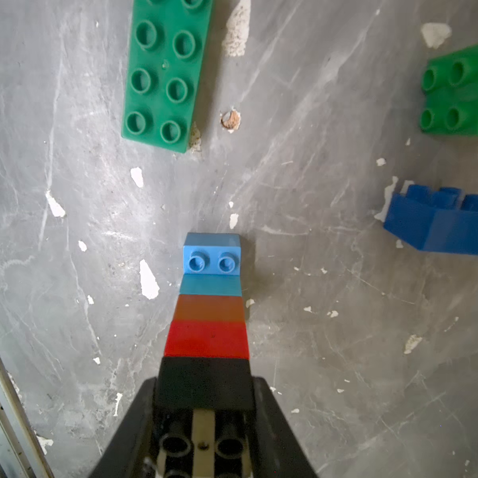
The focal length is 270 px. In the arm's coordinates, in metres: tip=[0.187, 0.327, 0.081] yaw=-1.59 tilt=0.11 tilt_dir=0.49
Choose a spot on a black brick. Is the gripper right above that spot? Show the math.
Black brick: pixel (204, 368)
Where the gripper would land: (201, 394)
Offset right in the picture ≈ 0.002 m
Offset up in the picture ≈ 0.012 m
Picture right, in the arm's axes = (cos(yaw), sin(yaw)) = (cos(-1.59), sin(-1.59)) = (-0.019, -1.000)
Picture up, in the arm's axes = (-sin(yaw), cos(yaw)) = (1.000, -0.019)
Move = offset right × picture right + offset up × picture up = 0.002 × (-0.019, -1.000) + 0.012 × (1.000, -0.019) = (0.012, -0.002) m
Target = tip + move = (0.187, 0.327) + (0.012, -0.002) = (0.199, 0.325) m
Length of the move = √(0.012² + (-0.002)²) = 0.012 m
Lined up (within 0.02 m)? 0.012 < 0.02, so yes
